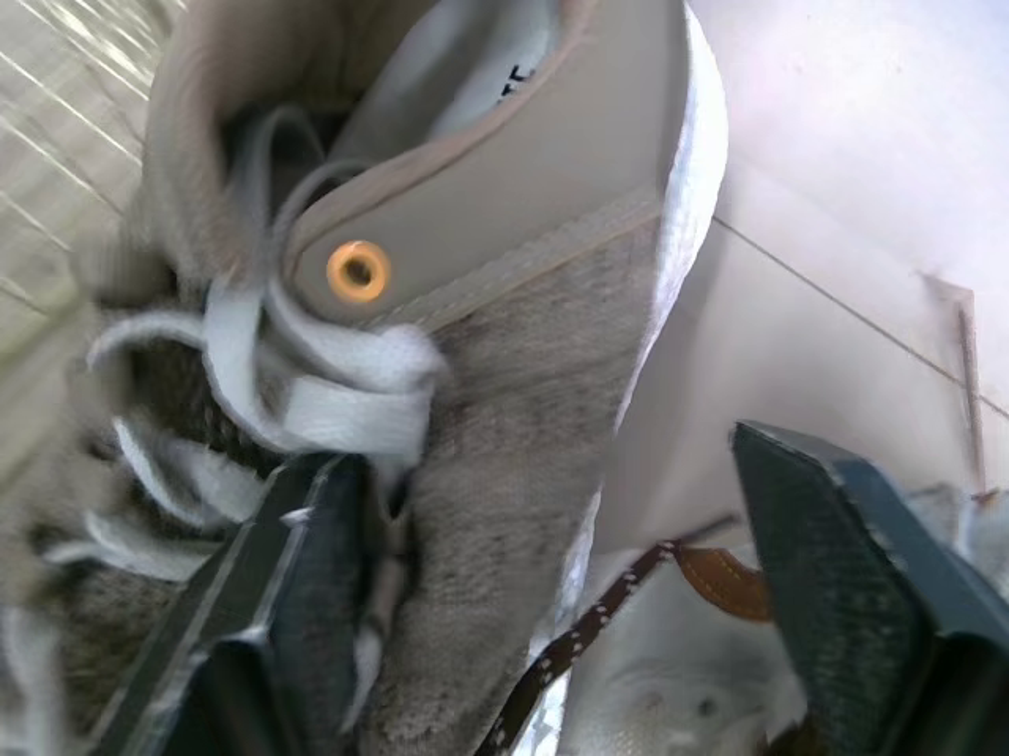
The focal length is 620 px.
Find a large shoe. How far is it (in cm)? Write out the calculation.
Pixel: (506, 205)
Opposite edges: (80, 272), (600, 471)
Apparent size = sqrt((600 - 80)^2 + (471 - 272)^2) = 557 px
Physical size: about 7.5 cm
Distance = focal length * physical size / apparent size = 620 * 7.5 / 557 = 8.3 cm
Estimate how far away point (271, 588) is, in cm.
6.4
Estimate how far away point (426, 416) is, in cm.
8.6
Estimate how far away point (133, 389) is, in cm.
8.2
